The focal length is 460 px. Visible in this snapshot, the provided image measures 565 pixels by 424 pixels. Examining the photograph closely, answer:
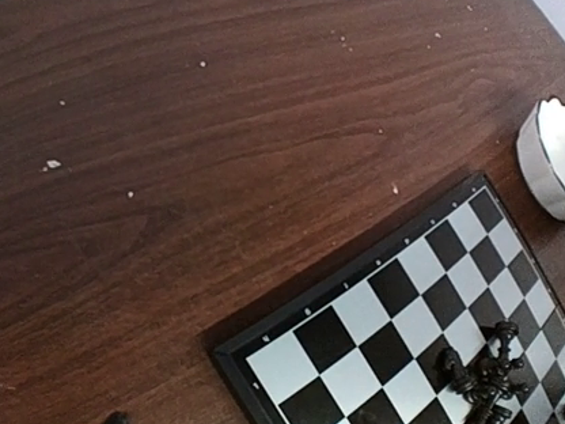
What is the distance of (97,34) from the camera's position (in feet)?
1.025

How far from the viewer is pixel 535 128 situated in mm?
397

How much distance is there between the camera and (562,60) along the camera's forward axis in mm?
578

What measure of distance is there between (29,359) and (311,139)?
0.809 ft

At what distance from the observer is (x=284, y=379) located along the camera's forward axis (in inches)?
9.95

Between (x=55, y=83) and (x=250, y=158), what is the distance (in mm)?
150

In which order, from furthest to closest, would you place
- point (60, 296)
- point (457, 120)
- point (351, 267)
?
point (457, 120) → point (351, 267) → point (60, 296)

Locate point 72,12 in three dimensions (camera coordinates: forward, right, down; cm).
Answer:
(31.2, -16.4, -15.8)

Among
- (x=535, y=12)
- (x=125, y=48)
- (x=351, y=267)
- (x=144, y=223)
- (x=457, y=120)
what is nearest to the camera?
(x=144, y=223)

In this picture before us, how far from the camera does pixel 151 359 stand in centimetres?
24.6

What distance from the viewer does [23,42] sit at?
0.945ft

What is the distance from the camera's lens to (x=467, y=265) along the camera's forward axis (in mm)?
332

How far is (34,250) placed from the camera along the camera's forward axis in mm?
242

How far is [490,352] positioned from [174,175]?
0.863ft

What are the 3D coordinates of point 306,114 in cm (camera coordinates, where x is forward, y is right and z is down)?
(35.1, 1.9, -7.5)

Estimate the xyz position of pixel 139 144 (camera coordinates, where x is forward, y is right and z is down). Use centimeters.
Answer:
(29.2, -9.5, -4.5)

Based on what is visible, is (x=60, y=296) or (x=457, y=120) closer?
(x=60, y=296)

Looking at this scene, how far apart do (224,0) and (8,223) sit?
0.259 meters

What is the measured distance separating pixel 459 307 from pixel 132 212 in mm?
237

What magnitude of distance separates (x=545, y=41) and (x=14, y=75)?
0.676 meters

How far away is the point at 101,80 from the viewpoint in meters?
0.300

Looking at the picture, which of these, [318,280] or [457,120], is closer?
[318,280]
